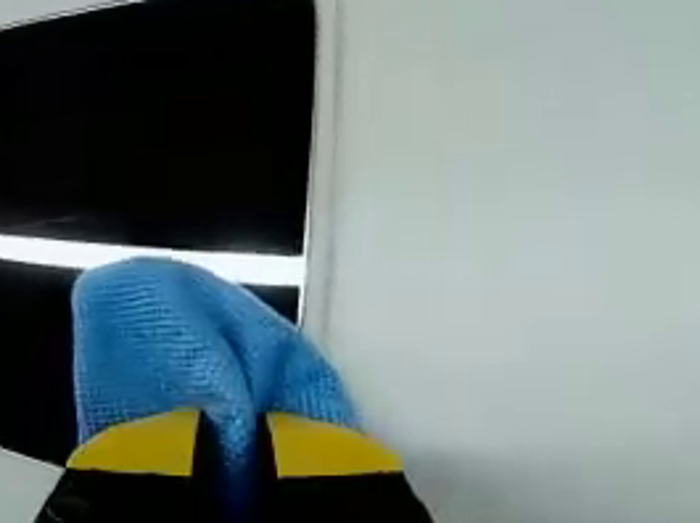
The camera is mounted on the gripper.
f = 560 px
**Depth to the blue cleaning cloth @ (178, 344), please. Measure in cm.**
approx. 10.7 cm

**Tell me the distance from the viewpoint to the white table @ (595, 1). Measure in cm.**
approx. 15.4 cm

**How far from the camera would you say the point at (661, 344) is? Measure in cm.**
approx. 13.2 cm

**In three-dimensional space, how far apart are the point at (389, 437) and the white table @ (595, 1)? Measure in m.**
approx. 0.142 m

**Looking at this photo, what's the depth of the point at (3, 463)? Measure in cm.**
approx. 14.1 cm

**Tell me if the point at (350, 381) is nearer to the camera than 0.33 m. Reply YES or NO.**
YES

